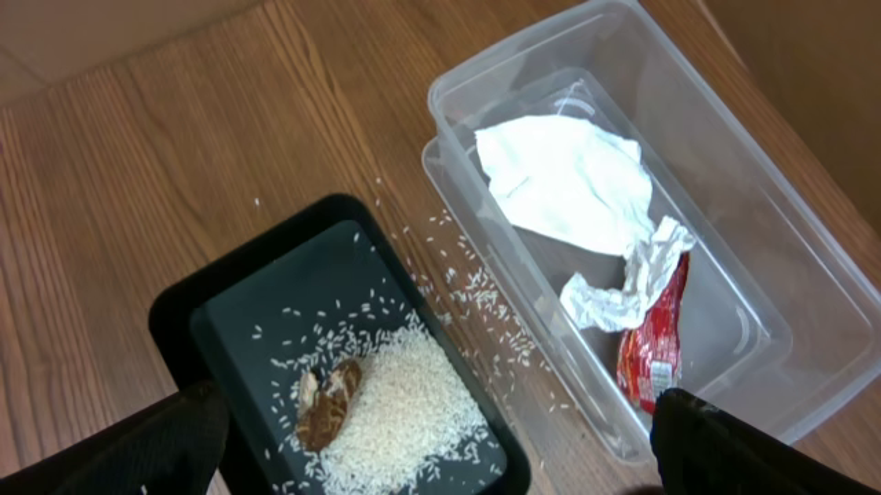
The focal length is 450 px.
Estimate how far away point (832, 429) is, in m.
0.370
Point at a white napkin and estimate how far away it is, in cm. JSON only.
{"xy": [570, 184], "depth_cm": 39.0}
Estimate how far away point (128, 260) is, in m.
0.384
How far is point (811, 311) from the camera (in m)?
0.339
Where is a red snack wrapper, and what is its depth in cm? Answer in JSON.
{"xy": [650, 371], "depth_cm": 34.5}
